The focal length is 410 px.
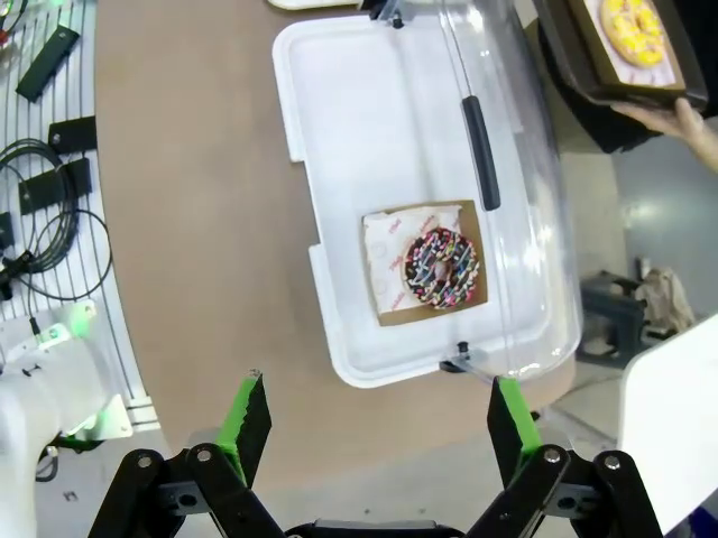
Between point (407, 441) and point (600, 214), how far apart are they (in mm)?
1526

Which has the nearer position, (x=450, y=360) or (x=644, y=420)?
(x=450, y=360)

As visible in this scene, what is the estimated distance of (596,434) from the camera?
84.5 cm

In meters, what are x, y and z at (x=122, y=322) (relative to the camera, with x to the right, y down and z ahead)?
(-0.384, 0.070, 0.580)

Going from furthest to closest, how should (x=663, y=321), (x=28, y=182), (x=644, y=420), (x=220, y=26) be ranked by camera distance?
(x=663, y=321), (x=644, y=420), (x=28, y=182), (x=220, y=26)

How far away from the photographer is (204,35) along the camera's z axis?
43.4 centimetres

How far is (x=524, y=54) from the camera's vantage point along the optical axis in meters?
0.483

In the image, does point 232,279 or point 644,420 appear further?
point 644,420

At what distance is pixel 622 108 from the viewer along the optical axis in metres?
0.382

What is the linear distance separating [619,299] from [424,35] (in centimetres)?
128.4

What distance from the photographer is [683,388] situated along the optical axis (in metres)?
0.679

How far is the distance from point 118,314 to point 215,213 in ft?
0.936

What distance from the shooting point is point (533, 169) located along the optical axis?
501mm

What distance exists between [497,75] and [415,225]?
252 millimetres

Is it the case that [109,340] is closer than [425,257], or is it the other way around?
[425,257]

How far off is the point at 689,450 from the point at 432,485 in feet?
3.385

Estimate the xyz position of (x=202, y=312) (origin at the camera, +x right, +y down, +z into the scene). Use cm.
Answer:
(-18.9, 4.0, 46.3)

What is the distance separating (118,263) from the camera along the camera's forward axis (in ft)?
1.443

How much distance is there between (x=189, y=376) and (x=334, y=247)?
0.242 meters

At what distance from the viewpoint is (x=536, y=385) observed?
55.2 cm

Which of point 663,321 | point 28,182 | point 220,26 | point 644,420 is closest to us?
point 220,26

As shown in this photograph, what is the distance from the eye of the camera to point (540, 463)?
3.40 inches

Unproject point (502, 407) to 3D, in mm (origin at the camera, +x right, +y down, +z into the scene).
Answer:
(46, 41, 121)
